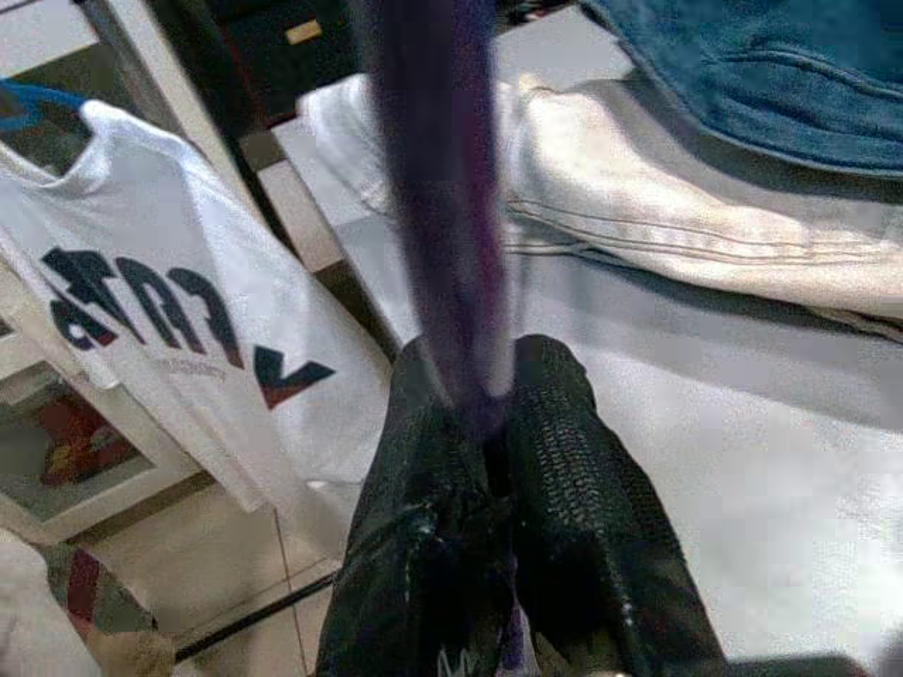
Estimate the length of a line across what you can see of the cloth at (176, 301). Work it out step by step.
True size: about 33.3 cm
Opposite edges: (61, 177), (344, 480)
Apparent size = sqrt((344 - 61)^2 + (480 - 177)^2) = 415 px
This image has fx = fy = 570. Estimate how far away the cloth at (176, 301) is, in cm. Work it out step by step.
Depth = focal length * true size / apparent size = 570 * 33.3 / 415 = 45.7 cm
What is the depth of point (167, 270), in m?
0.438
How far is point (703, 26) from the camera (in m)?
0.241
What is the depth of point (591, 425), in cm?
6.8
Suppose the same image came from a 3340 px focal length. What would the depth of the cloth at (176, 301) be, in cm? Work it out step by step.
Depth = focal length * true size / apparent size = 3340 * 33.3 / 415 = 268.0 cm
